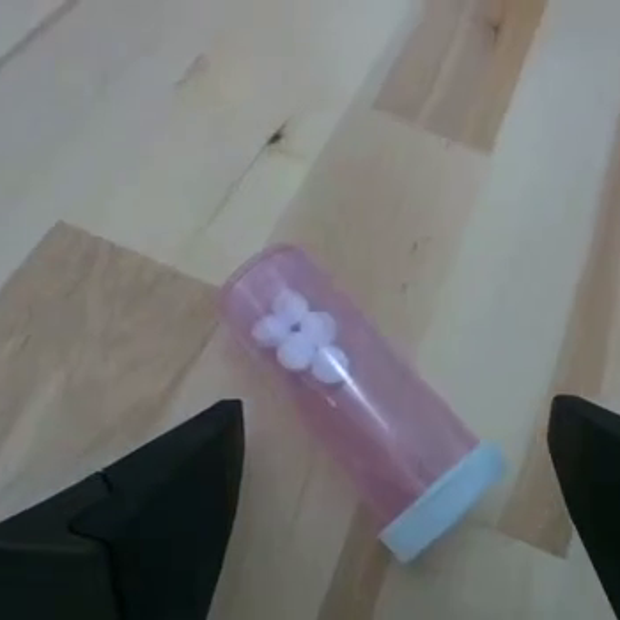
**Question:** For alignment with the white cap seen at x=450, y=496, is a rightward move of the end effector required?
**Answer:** Yes

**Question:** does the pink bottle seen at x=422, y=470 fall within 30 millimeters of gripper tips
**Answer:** Yes

